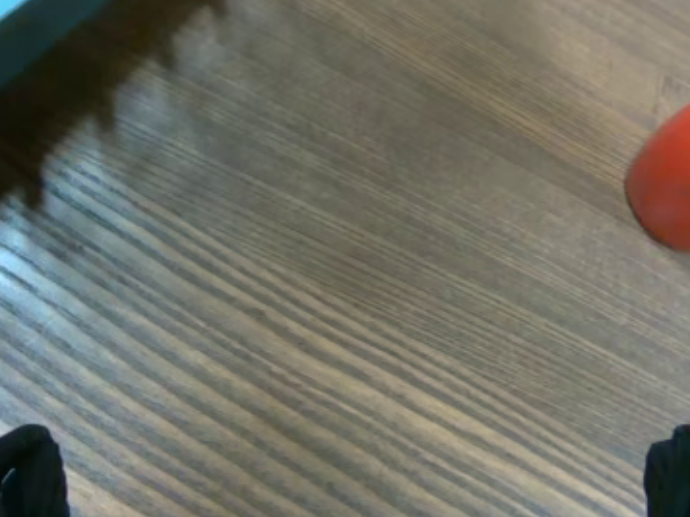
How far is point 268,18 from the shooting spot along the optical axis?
267 mm

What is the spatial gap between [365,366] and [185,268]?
0.068 meters

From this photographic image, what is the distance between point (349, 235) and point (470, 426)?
79mm

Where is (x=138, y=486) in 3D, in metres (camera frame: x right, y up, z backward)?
(-0.057, -0.063, -0.177)

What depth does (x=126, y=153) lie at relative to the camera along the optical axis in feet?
0.720

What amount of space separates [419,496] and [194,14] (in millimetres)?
202

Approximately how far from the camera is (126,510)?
0.174m

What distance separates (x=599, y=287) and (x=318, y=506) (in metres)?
0.146

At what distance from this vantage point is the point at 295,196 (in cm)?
23.2

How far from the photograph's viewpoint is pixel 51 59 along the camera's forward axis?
0.227 metres

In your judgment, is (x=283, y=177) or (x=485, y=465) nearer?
(x=485, y=465)

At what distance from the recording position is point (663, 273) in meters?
0.271

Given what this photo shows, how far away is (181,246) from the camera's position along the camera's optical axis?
8.31 inches

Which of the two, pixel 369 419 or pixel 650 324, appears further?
pixel 650 324

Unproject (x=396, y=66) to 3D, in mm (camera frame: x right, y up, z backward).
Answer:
(23, 86, -277)

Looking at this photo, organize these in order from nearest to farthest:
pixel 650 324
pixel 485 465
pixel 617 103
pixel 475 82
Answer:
1. pixel 485 465
2. pixel 650 324
3. pixel 475 82
4. pixel 617 103

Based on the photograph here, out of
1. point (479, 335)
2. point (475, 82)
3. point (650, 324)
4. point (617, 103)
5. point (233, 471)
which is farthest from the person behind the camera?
point (617, 103)

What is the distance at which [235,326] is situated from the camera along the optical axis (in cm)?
20.4

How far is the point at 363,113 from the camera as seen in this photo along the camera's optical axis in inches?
10.22

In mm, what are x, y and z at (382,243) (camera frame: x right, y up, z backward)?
(14, 6, -235)

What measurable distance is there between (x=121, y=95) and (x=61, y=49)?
0.093 feet

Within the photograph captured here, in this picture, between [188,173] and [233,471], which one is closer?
[233,471]

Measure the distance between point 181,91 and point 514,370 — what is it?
0.161 m
